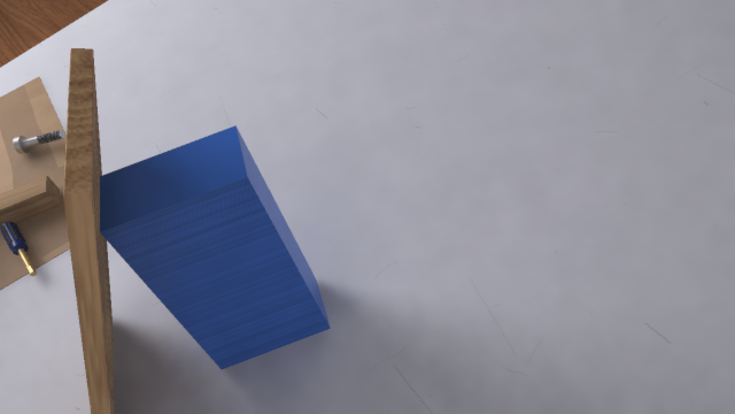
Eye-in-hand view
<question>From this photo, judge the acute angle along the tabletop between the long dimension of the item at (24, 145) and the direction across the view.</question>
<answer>7 degrees.</answer>
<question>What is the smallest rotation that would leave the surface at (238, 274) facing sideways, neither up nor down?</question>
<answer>0 degrees.</answer>
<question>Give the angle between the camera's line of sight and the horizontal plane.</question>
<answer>48 degrees.</answer>
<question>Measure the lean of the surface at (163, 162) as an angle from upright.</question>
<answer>90 degrees.</answer>
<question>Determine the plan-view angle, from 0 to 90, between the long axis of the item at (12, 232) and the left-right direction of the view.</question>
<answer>51 degrees.</answer>
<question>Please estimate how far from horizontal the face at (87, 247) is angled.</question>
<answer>90 degrees.</answer>
